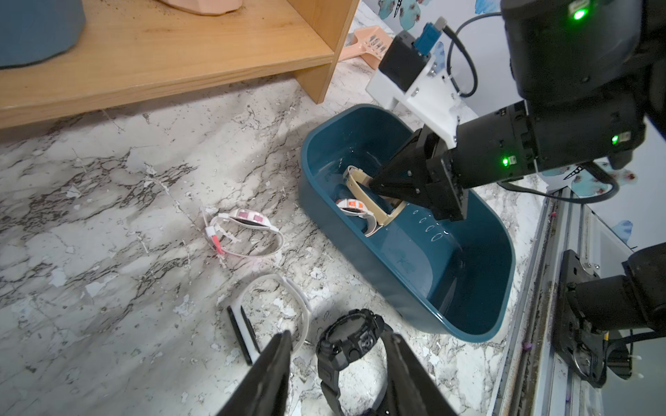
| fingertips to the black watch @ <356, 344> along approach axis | 5.0 cm |
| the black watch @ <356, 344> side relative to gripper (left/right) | right |
